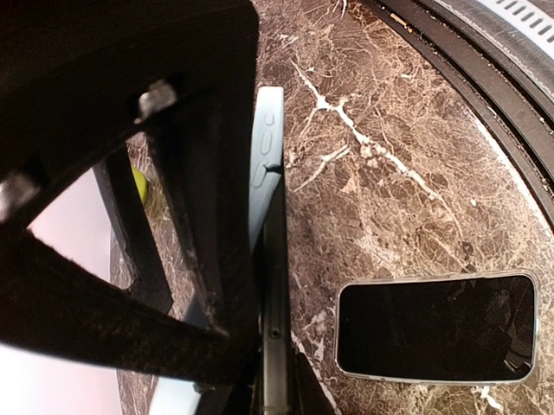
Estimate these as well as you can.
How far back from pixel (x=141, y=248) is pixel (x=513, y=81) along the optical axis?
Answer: about 0.069 m
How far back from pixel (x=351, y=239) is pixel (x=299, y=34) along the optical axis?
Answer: about 0.117 m
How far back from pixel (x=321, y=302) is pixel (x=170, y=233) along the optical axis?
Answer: about 0.199 m
